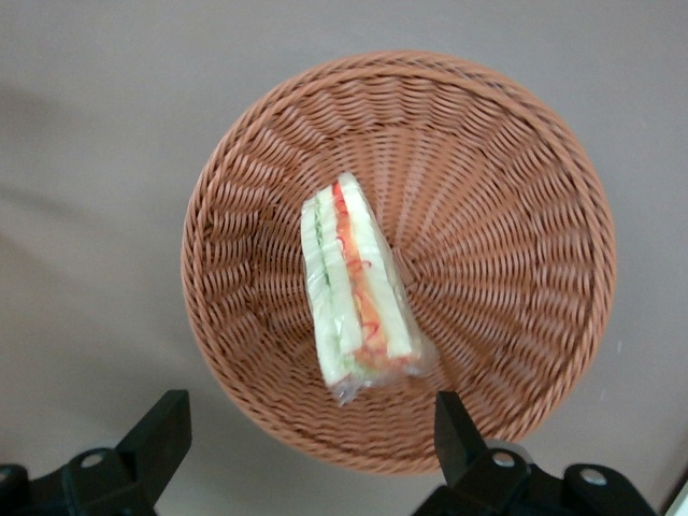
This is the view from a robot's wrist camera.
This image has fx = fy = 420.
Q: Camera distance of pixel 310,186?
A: approximately 12.6 inches
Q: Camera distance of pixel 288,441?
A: approximately 12.1 inches
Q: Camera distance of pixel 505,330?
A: approximately 12.7 inches
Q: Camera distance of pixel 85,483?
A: approximately 3.8 inches
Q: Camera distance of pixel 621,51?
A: approximately 11.4 inches
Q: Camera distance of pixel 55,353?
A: approximately 14.9 inches
